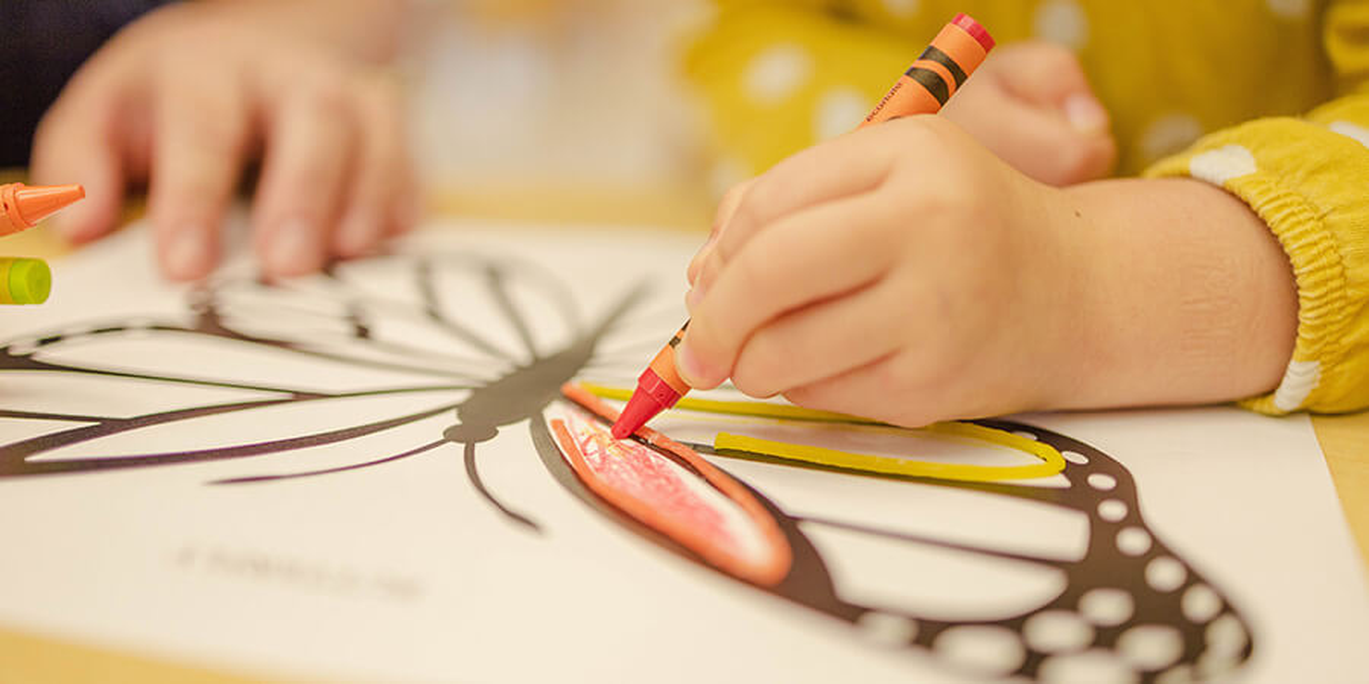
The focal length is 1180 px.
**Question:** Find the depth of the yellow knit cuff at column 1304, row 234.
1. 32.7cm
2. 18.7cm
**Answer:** 2

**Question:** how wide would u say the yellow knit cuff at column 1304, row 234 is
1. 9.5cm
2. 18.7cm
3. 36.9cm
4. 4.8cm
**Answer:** 4

